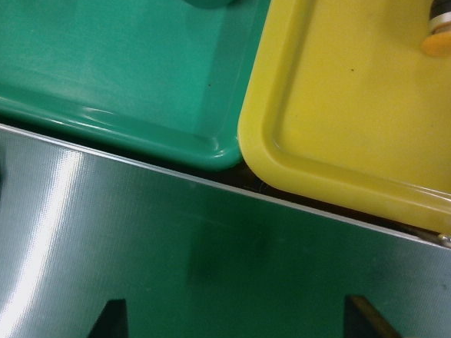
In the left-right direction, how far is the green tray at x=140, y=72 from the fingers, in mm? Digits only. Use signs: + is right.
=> -56
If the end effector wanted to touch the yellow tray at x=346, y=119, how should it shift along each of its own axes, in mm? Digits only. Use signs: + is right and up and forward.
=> (+80, +87, +86)
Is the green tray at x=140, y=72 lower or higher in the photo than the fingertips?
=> Higher.
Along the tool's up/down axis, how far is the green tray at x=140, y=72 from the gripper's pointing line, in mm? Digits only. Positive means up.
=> +118
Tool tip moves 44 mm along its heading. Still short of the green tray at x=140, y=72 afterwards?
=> Yes.
